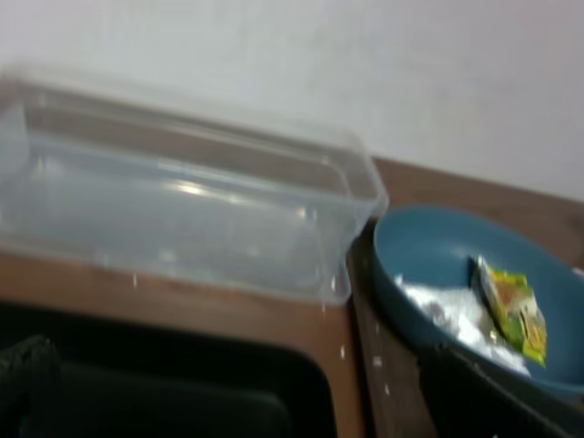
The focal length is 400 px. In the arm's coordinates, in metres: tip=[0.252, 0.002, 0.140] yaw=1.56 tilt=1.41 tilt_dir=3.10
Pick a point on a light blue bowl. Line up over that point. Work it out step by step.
Light blue bowl: at (428, 237)
Going straight down, the gripper lands: below the image
Error right in the image ≈ 0.229 m
Error up in the image ≈ 0.267 m
Image right, in the arm's axes = (cos(yaw), sin(yaw)) = (cos(1.56), sin(1.56)) = (0.011, 1.000)
Image up, in the arm's axes = (-sin(yaw), cos(yaw)) = (-1.000, 0.011)
Move = error right · image right + error up · image up = 0.229 · (0.011, 1.000) + 0.267 · (-1.000, 0.011) = (-0.264, 0.232) m
Target = tip + move = (0.252, 0.002) + (-0.264, 0.232) = (-0.012, 0.234) m
Length of the move = √((-0.264)² + 0.232²) = 0.351 m
Already lined up (within 0.02 m)? 0.351 ≥ 0.02, so no
